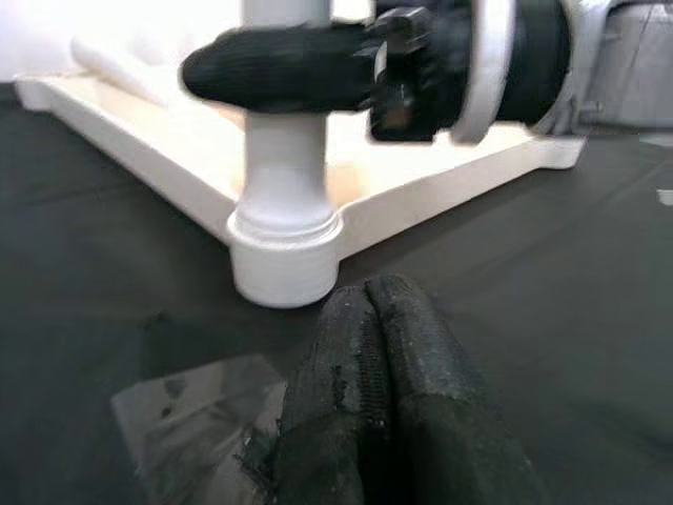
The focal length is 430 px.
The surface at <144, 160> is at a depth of 31 centimeters.
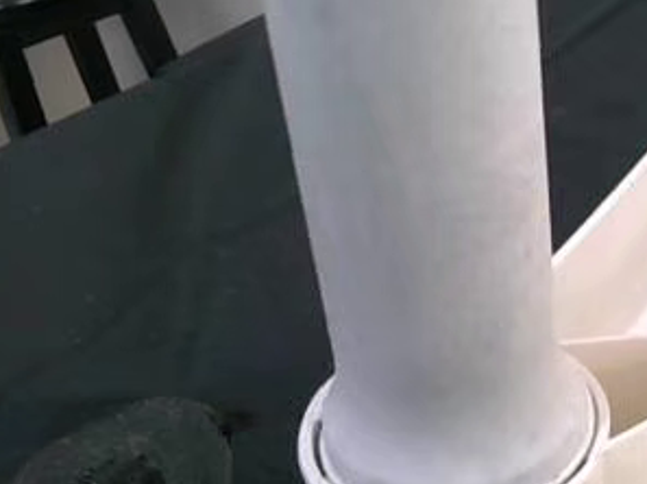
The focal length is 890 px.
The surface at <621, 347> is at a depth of 16 centimeters.
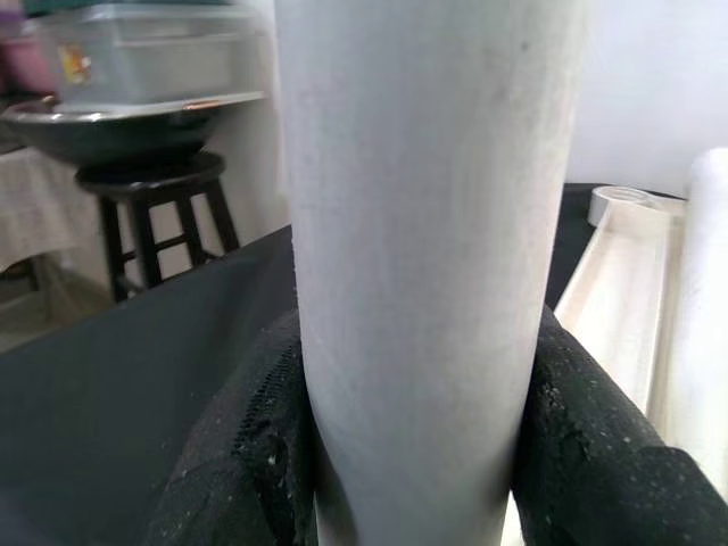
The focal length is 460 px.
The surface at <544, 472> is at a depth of 6 centimeters.
